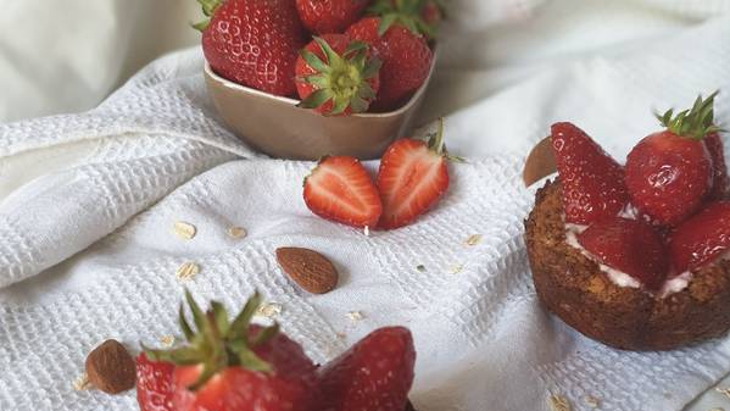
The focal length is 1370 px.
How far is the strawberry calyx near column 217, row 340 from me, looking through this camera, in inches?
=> 12.0 in
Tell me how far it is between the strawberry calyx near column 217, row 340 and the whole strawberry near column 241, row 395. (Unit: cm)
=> 1.4 cm
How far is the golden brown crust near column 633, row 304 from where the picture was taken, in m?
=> 0.406 m
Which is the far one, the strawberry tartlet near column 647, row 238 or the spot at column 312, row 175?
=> The spot at column 312, row 175
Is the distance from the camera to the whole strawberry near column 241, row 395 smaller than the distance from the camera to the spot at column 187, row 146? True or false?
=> True
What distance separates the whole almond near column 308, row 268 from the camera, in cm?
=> 43.8 cm
